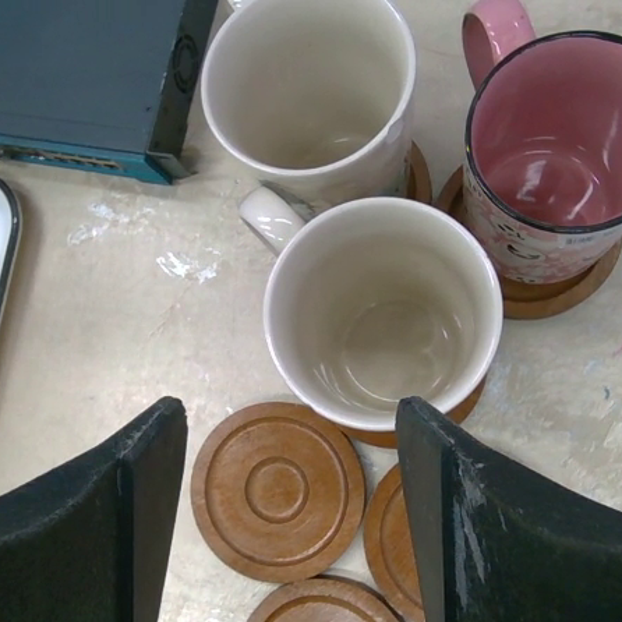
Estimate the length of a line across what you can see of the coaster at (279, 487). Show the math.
Real span ~ 10.8 cm
Edges: (216, 430), (340, 554)
Span in pixels = sqrt((340 - 216)**2 + (554 - 430)**2) = 175 px
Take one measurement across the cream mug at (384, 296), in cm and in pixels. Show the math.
Real span ~ 9.1 cm
Edges: (264, 321), (495, 275)
Span in pixels = sqrt((495 - 264)**2 + (321 - 275)**2) = 236 px
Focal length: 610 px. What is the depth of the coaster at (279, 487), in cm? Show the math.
Depth = focal length * real span / span in pixels = 610 * 10.8 / 175 = 37.6 cm
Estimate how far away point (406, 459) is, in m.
0.136
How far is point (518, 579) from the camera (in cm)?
6.9
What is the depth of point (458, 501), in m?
0.094
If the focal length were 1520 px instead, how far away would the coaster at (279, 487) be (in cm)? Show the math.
Depth = focal length * real span / span in pixels = 1520 * 10.8 / 175 = 93.8 cm
